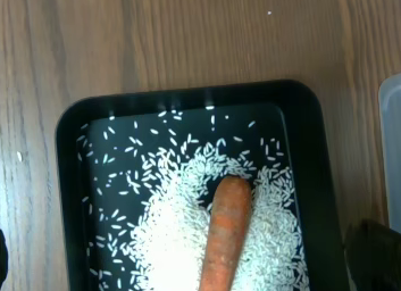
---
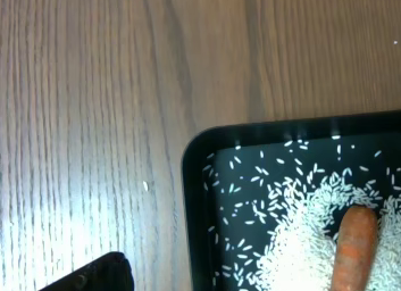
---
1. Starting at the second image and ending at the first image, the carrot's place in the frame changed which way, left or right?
left
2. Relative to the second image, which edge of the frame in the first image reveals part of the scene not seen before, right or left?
right
